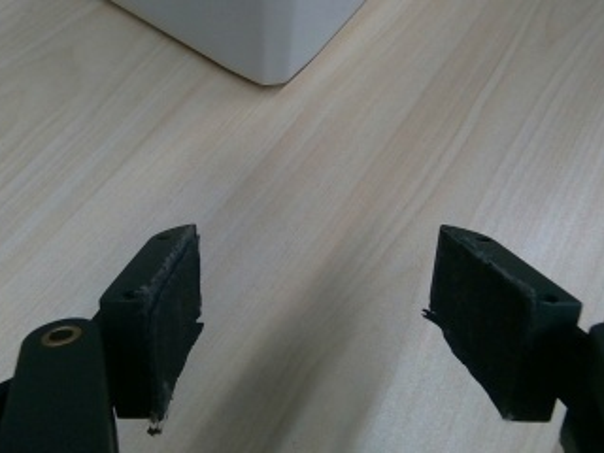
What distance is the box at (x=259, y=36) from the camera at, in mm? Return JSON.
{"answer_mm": 157}
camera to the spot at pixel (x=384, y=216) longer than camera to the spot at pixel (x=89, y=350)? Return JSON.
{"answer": true}
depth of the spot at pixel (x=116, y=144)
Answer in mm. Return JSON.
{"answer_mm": 170}
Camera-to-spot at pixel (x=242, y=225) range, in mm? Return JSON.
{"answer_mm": 162}
